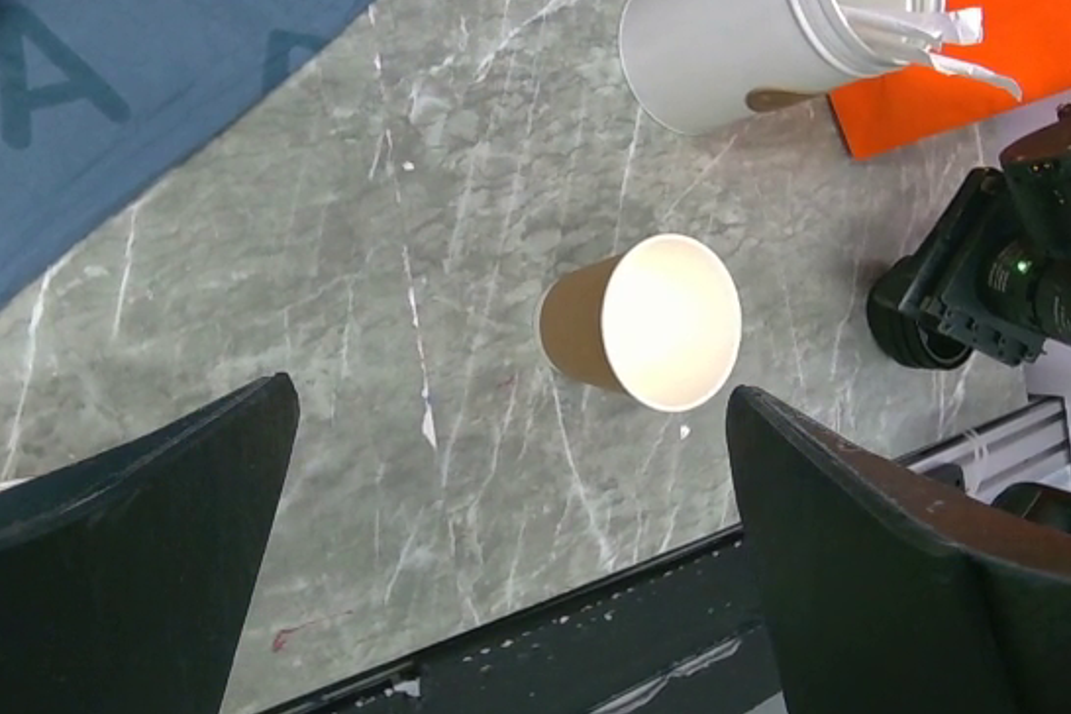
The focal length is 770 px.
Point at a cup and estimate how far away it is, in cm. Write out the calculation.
Location: (644, 322)
Endpoints: (561, 371), (737, 294)
Size in pixels = √((737 − 561)² + (371 − 294)²) = 192 px
Real size ≈ 10.4 cm
Distance = focal length × real size ÷ size in pixels = 770 × 10.4 ÷ 192 = 41.7 cm
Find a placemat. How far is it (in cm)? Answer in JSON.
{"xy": [134, 32], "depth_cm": 34.2}
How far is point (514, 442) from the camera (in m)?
0.438
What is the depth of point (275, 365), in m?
0.372
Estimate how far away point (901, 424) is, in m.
0.622
